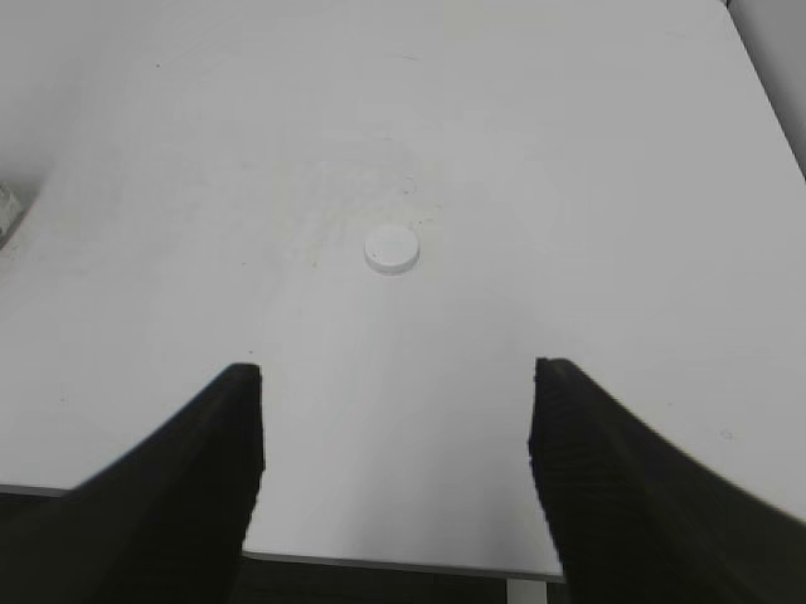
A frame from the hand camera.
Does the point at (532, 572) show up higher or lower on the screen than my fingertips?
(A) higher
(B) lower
(B)
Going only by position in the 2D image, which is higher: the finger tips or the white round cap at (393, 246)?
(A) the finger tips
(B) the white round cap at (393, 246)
(B)
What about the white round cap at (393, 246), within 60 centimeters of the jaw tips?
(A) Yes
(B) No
(A)
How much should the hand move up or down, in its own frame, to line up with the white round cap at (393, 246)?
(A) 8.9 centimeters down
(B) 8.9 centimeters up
(A)
